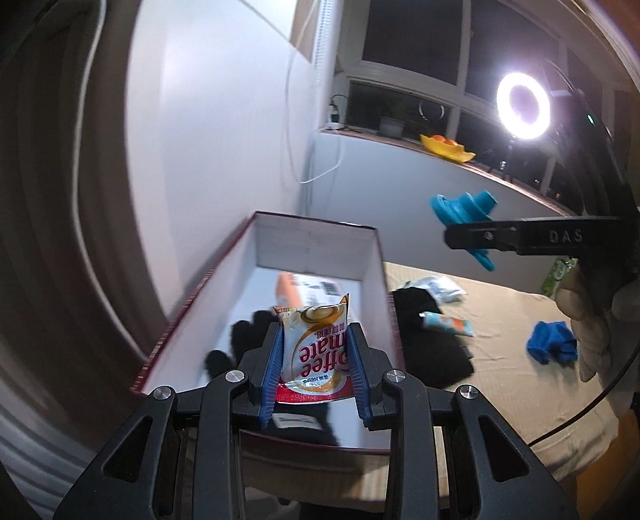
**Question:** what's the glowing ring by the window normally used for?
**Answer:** lighting up photos or videos

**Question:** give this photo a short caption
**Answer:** gripper holding a snack packet over an open box

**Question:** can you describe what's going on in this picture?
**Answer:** a black gripper is holding a small shiny packet above an open box with a few things inside. next to it is a bed or table covered in pale fabric with some odds and ends on it. there are windows behind, and it's dark outside.

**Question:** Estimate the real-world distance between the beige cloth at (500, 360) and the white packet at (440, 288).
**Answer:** Approximately 6.7 in.

